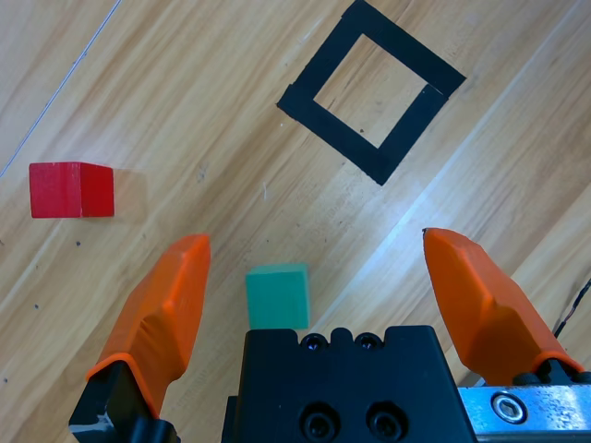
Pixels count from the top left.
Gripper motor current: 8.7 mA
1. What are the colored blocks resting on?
A wooden surface.
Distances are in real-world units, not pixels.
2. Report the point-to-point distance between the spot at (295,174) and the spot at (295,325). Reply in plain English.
Straight-line distance, the spot at (295,174) to the spot at (295,325): 113 millimeters.
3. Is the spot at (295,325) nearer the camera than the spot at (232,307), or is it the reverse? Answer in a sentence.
Between the spot at (295,325) and the spot at (232,307), the one closer to the camera is the spot at (295,325).
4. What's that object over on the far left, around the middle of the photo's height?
It's a red block.
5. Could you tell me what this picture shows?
A robot gripper with two orange fingers is over a wooden surface that has some colored blocks and a black square outline on it.
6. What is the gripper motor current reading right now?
8.7 mA
